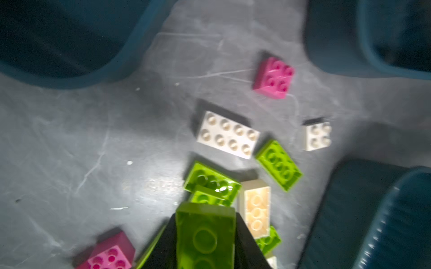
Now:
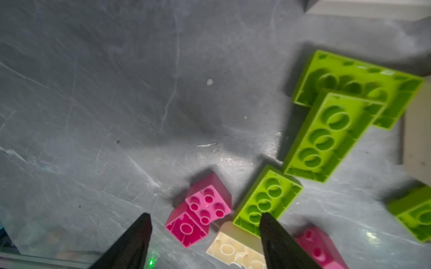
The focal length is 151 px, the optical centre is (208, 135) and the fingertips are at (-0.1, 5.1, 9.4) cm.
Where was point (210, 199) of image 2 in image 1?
[112, 259]
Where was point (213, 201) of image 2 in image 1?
[116, 259]
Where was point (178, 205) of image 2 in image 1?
[80, 263]
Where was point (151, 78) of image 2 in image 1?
[76, 150]
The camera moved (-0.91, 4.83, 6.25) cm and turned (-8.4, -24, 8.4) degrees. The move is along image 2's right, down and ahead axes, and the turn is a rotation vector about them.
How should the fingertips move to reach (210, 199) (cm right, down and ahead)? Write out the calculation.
Match in image 1: (112, 259)
Lens distortion: small, but non-square pixels can throw off triangulation
Estimated depth: about 13.2 cm
Right of the camera: about 0.2 cm
Down from the camera: about 5.3 cm
Offset = (right, down, depth) - fingertips = (0.2, 5.3, 13.2) - (-0.1, 5.1, 9.4) = (0.3, 0.2, 3.8) cm
Between the fingers? no
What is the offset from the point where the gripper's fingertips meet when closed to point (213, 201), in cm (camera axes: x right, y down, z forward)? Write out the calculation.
Match in image 1: (116, 259)
Lens distortion: small, but non-square pixels can throw off triangulation
Estimated depth: about 12.9 cm
Right of the camera: about 0.5 cm
Down from the camera: about 5.3 cm
Offset = (right, down, depth) - fingertips = (0.5, 5.3, 12.9) - (-0.1, 5.1, 9.4) = (0.6, 0.2, 3.5) cm
Between the fingers? no
